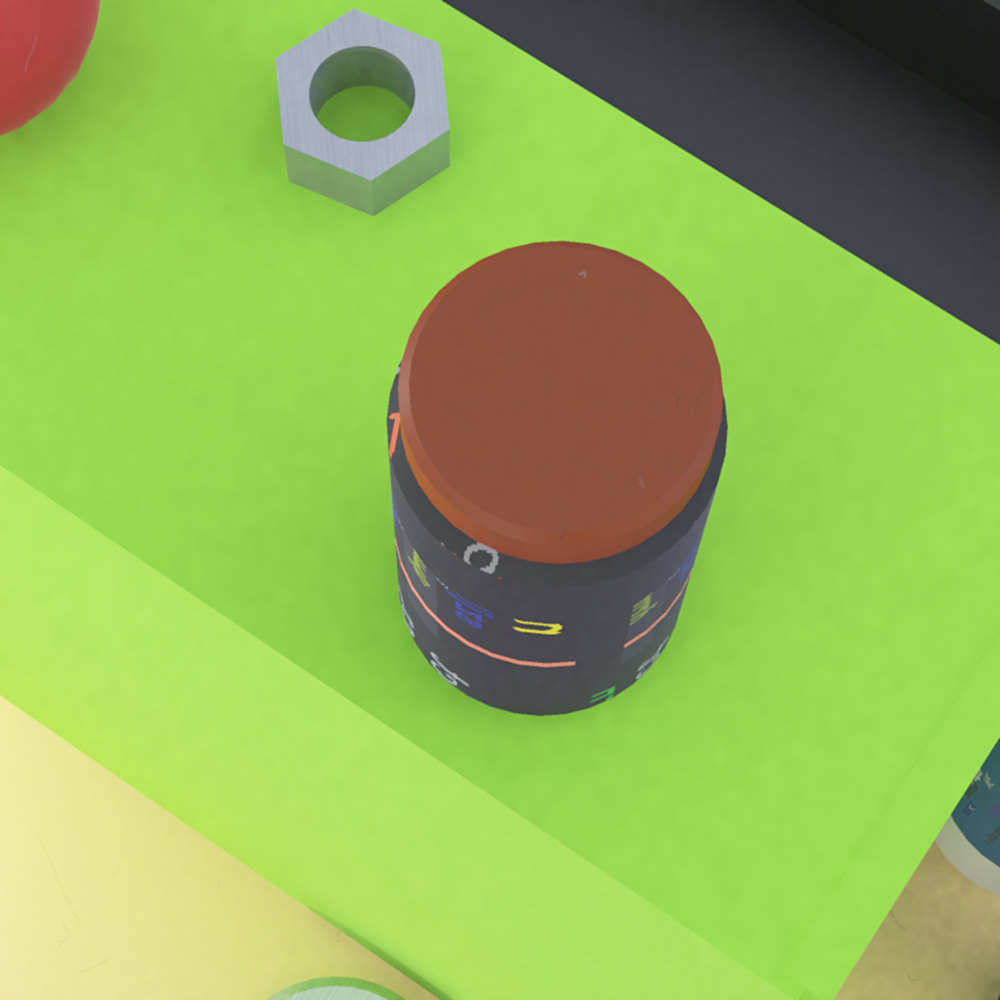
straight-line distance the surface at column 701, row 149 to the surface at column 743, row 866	22.4 cm.
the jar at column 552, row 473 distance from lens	47.4 cm.
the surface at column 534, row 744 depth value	59.0 cm.
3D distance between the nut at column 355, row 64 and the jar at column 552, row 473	18.8 cm.
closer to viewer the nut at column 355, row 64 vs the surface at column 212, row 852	The nut at column 355, row 64.
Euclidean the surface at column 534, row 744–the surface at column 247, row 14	19.3 cm.
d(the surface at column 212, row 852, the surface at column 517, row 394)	55.7 cm.
